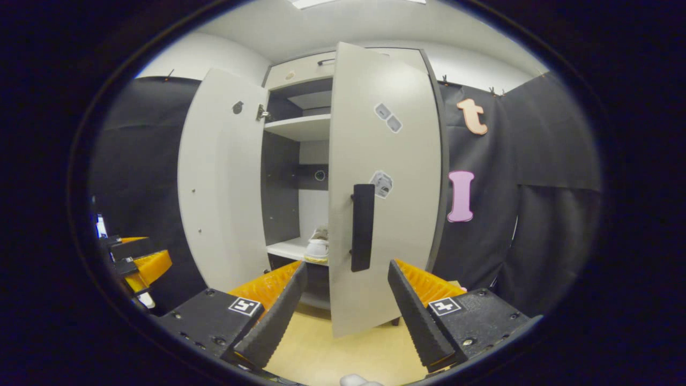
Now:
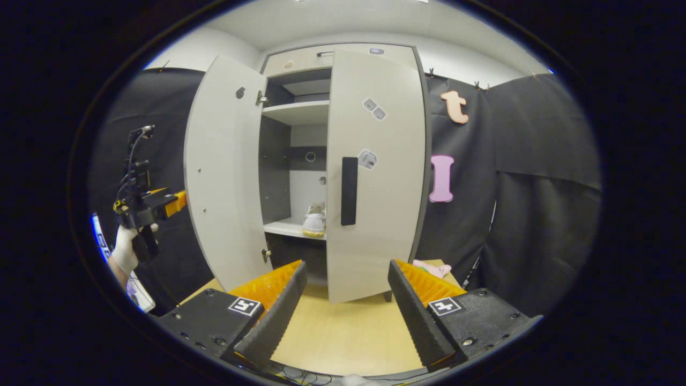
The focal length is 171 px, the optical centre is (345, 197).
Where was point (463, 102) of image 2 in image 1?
[480, 110]
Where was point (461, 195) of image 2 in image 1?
[481, 213]
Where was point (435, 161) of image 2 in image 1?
[454, 178]
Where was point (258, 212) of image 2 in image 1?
[260, 233]
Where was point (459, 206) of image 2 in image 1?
[478, 224]
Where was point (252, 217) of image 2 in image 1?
[253, 238]
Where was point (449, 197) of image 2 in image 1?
[469, 216]
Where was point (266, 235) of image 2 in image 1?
[269, 256]
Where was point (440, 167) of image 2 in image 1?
[460, 184]
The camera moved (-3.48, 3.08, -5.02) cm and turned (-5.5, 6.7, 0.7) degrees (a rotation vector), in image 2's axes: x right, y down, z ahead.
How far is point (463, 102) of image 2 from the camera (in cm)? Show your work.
Same point in image 1: (480, 110)
Lens distortion: too large to triangulate
Estimated depth ≈ 78.1 cm
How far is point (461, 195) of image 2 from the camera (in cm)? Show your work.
Same point in image 1: (481, 213)
Lens distortion: too large to triangulate
Estimated depth ≈ 92.3 cm
